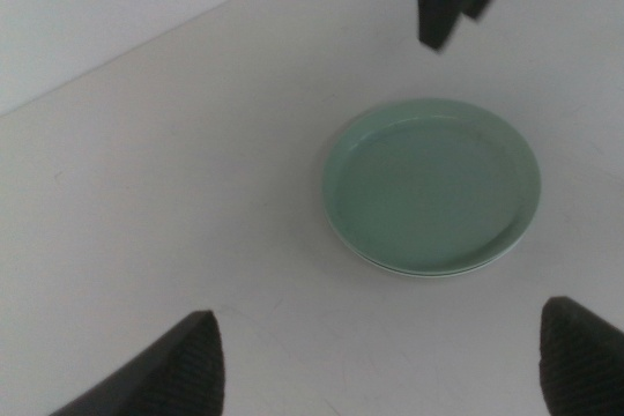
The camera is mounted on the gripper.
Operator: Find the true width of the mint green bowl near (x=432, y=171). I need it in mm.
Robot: 189 millimetres
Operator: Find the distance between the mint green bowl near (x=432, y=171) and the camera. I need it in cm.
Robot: 47.6 centimetres
